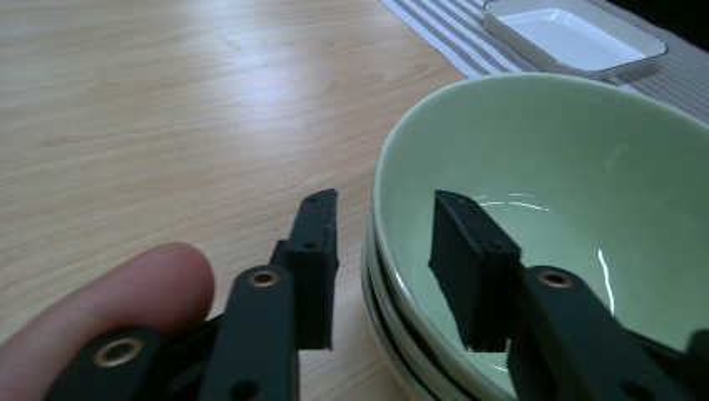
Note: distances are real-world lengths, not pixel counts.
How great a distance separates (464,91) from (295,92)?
0.201 metres

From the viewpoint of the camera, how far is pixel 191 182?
0.230 m

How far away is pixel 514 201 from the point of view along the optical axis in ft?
0.521

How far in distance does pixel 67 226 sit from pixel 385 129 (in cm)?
21.2

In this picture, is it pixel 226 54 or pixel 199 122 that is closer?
pixel 199 122

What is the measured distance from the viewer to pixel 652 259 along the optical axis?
0.135 m

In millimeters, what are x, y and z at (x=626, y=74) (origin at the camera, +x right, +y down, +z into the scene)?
(274, -128, 363)

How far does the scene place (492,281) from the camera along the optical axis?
6.6 cm

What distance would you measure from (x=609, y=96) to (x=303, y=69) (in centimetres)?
25.0

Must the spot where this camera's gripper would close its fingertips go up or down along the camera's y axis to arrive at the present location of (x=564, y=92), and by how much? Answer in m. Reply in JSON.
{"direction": "up", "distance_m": 0.046}

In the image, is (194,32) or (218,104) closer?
(218,104)

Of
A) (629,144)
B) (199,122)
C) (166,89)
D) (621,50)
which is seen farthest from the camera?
(621,50)

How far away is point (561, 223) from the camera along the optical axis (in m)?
0.156

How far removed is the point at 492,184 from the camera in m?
0.154

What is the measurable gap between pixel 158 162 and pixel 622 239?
0.258 m

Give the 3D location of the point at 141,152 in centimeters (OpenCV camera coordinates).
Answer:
(-14.3, -3.2, 24.3)

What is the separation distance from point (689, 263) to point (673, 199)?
2.3cm

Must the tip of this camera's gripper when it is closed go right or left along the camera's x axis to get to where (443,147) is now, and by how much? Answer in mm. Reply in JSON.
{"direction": "right", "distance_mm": 23}

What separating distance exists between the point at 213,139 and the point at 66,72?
14.9cm

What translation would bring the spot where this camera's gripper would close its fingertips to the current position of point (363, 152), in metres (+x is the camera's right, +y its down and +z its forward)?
(-0.003, -0.042, 0.147)

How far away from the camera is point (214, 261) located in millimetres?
195

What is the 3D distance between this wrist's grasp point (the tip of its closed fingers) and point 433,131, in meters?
0.037

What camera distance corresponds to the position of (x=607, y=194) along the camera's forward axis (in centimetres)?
14.4

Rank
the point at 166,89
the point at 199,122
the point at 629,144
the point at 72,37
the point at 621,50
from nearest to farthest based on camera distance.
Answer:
the point at 629,144
the point at 199,122
the point at 166,89
the point at 72,37
the point at 621,50

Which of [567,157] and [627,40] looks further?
[627,40]

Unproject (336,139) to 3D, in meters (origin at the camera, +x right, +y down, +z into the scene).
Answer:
(-0.013, -0.045, 0.267)

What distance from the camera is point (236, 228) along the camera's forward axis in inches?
8.31
